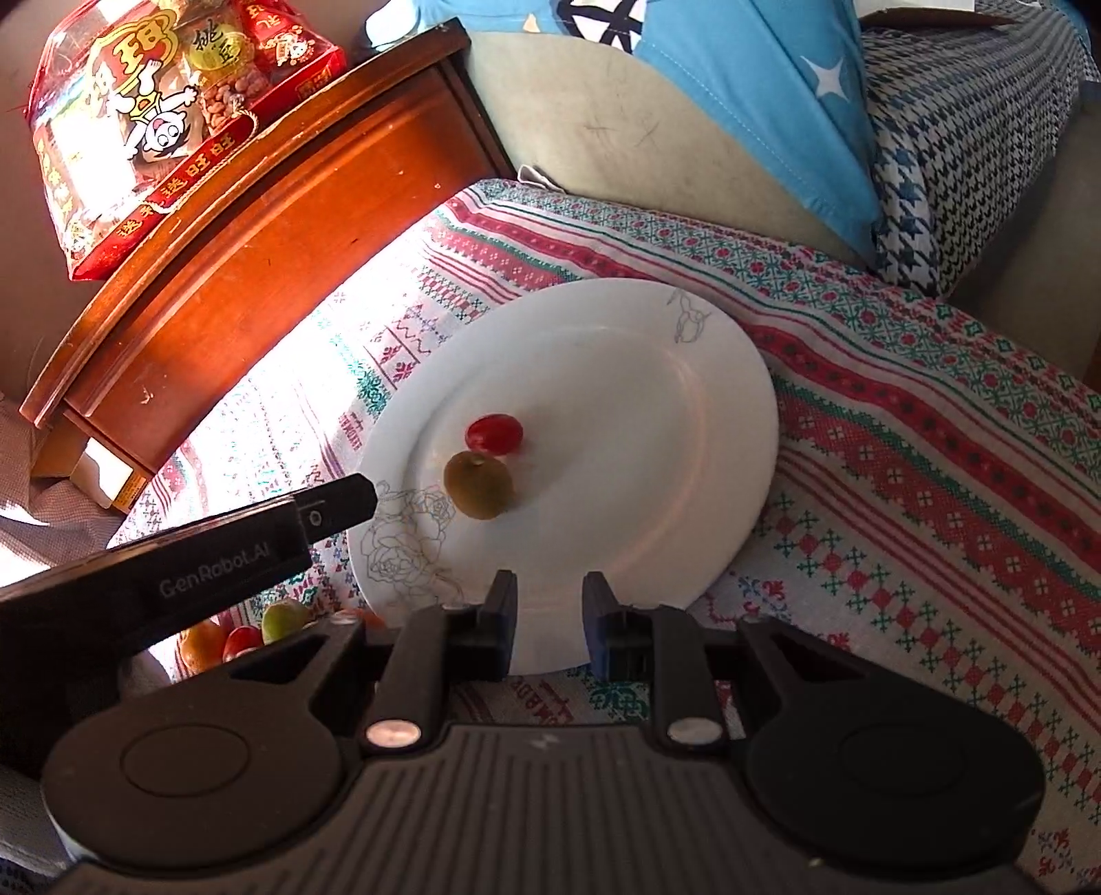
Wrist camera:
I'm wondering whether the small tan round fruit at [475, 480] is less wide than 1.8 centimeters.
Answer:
Nope.
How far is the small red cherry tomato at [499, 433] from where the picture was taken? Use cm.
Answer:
22.5 centimeters.
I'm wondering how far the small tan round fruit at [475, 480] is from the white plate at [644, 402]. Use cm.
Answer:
7.9 centimeters.
